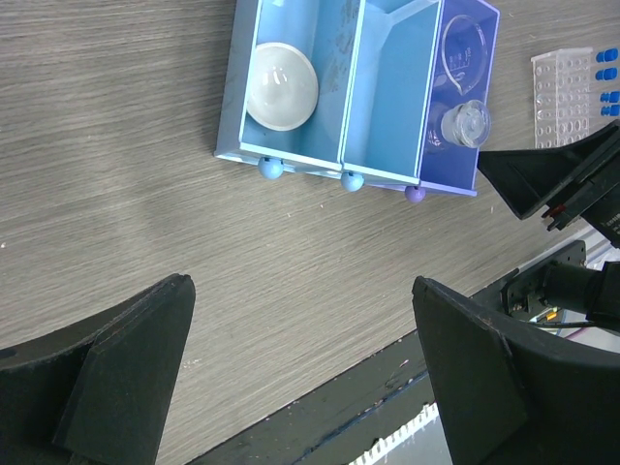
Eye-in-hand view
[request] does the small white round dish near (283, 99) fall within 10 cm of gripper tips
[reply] nope
